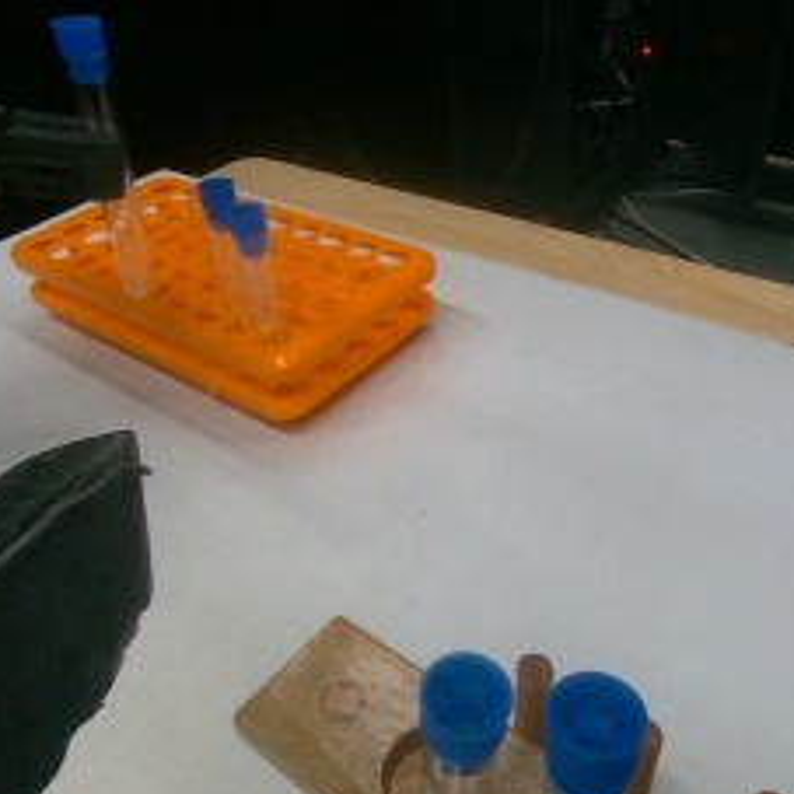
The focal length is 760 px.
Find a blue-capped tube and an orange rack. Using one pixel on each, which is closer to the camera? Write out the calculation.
Blue-capped tube: at (463, 683), depth ≈ 13.3 cm
Orange rack: at (355, 274), depth ≈ 40.3 cm
Depths: 13.3 < 40.3
Closer: blue-capped tube
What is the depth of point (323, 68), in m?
1.65
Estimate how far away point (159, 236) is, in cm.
45.9
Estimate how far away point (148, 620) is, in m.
0.29
